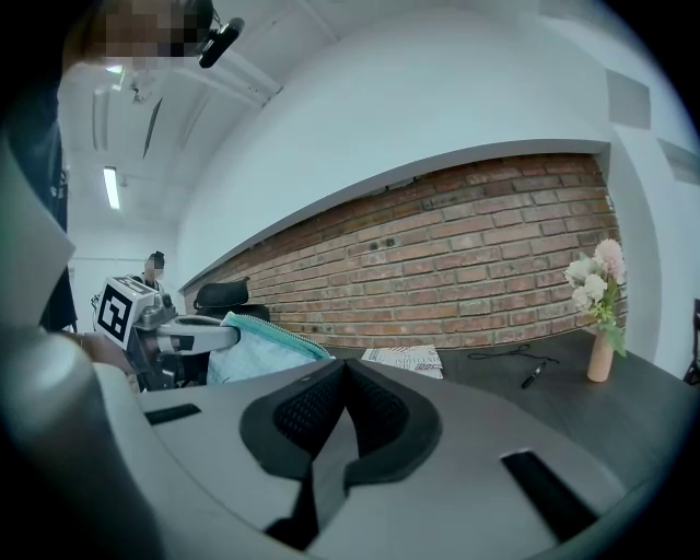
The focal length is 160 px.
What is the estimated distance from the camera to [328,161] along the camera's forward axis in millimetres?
632

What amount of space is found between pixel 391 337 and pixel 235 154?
1935 mm

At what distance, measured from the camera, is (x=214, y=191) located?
1352mm

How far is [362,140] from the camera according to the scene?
21.70 inches

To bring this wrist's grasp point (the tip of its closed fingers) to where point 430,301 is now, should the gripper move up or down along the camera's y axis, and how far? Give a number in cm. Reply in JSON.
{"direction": "down", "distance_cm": 3.2}

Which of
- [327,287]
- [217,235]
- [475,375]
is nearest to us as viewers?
[475,375]

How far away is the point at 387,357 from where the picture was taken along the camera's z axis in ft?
1.704

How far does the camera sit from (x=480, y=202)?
0.479m

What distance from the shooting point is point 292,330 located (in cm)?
94.8

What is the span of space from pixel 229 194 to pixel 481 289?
1803 mm

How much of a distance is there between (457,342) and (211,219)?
2.170 meters

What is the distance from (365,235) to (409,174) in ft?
0.998

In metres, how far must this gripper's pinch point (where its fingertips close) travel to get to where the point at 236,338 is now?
0.163

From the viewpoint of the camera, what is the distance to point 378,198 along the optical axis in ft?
2.204

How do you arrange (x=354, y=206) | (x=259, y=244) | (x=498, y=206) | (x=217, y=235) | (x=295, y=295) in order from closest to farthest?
(x=498, y=206), (x=354, y=206), (x=295, y=295), (x=259, y=244), (x=217, y=235)

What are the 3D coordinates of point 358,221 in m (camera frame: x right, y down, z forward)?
(0.036, -0.260, 0.724)

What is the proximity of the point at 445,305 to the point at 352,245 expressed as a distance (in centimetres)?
46.1

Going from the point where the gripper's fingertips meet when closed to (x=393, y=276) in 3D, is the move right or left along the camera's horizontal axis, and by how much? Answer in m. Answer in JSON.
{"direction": "right", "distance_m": 0.180}

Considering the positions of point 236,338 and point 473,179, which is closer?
point 236,338

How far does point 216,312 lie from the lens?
788 mm

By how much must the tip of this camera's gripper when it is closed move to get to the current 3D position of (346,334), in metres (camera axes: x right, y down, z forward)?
(-0.012, 0.211, 0.658)

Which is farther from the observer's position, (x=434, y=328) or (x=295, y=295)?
(x=295, y=295)

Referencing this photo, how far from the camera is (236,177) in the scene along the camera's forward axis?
1079 mm

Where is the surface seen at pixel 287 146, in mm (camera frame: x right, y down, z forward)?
(-365, -770, 772)

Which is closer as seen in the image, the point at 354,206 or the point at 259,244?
the point at 354,206

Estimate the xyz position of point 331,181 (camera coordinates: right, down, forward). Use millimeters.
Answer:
(-76, -408, 628)

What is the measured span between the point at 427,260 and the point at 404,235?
13.4 centimetres
